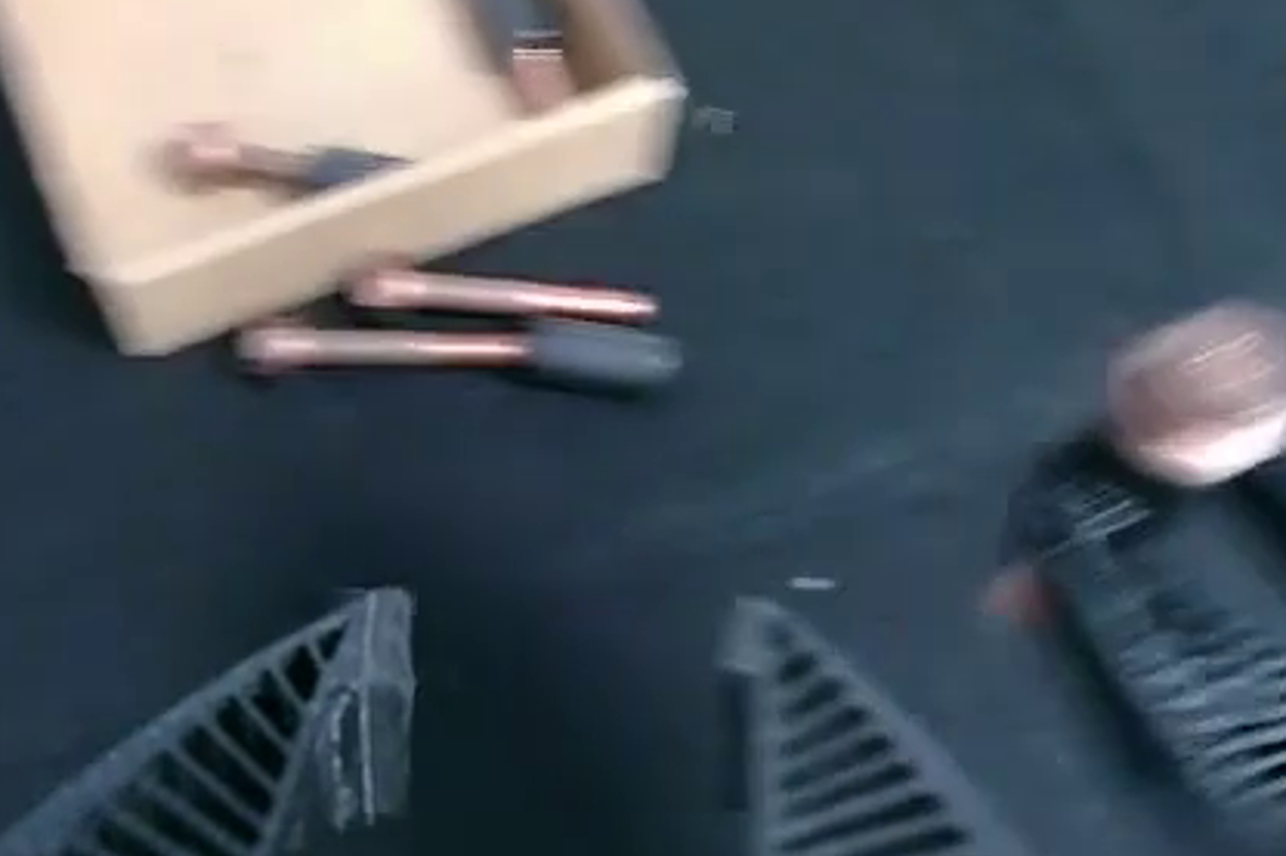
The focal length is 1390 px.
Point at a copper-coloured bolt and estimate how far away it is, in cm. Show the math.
Position in the image: (384, 288)
Edge pixels: (347, 285), (656, 301)
Span in the image = sqrt((656 - 347)^2 + (301 - 285)^2) = 309 px
Actual span: about 8.1 cm
Depth = focal length * actual span / span in the image = 1390 * 8.1 / 309 = 36.4 cm
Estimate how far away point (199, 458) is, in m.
0.355
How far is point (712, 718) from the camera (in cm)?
33.3
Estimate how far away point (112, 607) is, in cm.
34.1
